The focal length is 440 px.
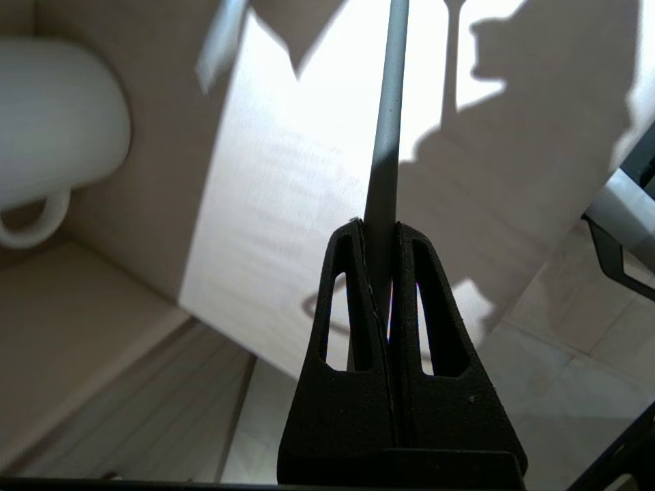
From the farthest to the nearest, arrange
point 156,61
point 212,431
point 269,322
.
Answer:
point 212,431, point 269,322, point 156,61

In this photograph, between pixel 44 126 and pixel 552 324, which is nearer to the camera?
pixel 44 126

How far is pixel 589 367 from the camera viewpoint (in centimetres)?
100.6

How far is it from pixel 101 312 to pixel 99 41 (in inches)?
7.11

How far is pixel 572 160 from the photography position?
0.675ft

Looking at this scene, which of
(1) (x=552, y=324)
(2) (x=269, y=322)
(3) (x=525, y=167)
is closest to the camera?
(3) (x=525, y=167)

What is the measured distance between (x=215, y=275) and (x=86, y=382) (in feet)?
0.339

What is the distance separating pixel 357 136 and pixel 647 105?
13.5 cm

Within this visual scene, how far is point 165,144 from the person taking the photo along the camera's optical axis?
0.292 metres

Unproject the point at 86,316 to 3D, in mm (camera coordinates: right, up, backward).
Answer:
(-168, -50, -311)

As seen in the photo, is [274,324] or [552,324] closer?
[274,324]

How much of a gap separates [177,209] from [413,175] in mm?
167

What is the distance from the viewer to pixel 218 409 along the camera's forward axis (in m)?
1.396

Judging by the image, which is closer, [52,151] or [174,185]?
[52,151]

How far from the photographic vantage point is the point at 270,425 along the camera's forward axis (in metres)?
1.658

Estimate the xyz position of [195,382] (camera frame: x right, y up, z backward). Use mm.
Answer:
(-321, -334, -1080)

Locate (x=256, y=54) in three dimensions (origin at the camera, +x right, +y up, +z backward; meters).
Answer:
(-0.039, 0.105, -0.246)

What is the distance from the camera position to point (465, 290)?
252 millimetres

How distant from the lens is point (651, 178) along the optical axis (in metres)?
0.633

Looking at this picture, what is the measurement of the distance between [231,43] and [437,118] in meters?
0.121

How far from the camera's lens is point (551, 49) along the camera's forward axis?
0.191m

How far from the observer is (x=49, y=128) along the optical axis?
24.3cm

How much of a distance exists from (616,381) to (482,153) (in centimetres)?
104.1
